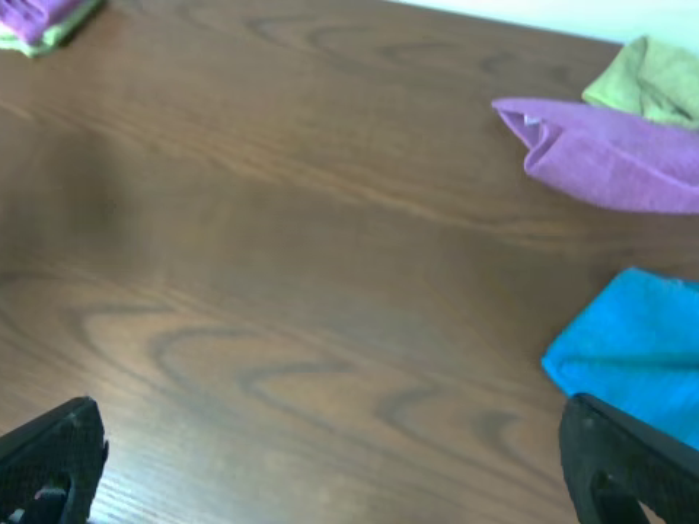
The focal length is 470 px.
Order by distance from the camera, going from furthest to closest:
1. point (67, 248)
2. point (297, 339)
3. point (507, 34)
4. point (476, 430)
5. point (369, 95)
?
point (507, 34) → point (369, 95) → point (67, 248) → point (297, 339) → point (476, 430)

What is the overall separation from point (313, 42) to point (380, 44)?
9.2 centimetres

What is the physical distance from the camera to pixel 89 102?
597 millimetres

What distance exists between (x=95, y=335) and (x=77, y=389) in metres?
0.055

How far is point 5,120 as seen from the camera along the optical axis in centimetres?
58.3

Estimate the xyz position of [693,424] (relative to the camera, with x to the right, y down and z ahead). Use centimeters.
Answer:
(29.9, 14.1, 42.4)

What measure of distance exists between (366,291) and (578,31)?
1.594 ft

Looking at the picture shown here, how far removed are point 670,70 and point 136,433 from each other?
27.37 inches

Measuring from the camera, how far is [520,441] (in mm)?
438

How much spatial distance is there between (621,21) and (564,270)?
371 millimetres

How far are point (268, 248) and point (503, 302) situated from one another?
253 millimetres

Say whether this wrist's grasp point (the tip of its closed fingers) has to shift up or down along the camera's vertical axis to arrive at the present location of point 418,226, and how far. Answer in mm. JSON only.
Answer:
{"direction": "up", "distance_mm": 74}

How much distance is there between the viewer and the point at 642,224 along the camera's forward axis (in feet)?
1.757

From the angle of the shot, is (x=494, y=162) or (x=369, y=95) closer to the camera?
(x=494, y=162)

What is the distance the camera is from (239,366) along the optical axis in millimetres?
461

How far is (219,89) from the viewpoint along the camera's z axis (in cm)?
60.9

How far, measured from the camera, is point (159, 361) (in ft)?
1.509

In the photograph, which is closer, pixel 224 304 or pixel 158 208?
pixel 224 304

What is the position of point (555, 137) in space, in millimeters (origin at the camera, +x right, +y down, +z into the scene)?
(233, -141, 545)

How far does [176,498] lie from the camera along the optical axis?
1.346 feet

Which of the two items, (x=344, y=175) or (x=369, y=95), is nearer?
(x=344, y=175)

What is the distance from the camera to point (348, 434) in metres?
0.436

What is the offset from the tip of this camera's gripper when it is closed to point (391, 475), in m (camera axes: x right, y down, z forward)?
(0.042, 0.156, 0.328)

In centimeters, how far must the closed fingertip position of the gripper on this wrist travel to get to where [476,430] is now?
38.7

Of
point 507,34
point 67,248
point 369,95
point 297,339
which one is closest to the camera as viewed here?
point 297,339

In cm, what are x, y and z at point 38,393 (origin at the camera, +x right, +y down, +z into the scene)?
(-30.4, 12.9, 44.4)

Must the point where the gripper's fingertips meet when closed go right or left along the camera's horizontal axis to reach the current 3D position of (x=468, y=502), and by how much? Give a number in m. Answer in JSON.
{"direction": "right", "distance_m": 0.108}
